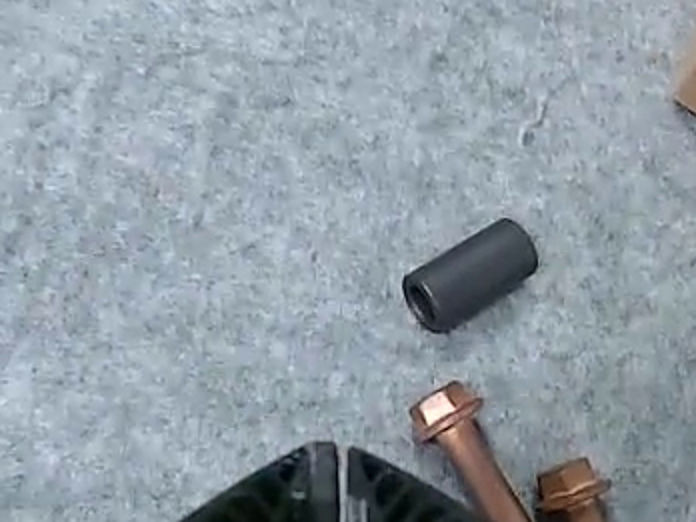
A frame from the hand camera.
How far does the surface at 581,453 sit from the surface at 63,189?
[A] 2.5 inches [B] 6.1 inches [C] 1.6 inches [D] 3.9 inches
B
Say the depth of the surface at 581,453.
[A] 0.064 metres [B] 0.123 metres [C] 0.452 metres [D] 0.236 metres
D
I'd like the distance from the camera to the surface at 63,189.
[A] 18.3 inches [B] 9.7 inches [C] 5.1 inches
B
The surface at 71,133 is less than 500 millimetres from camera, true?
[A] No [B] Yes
B
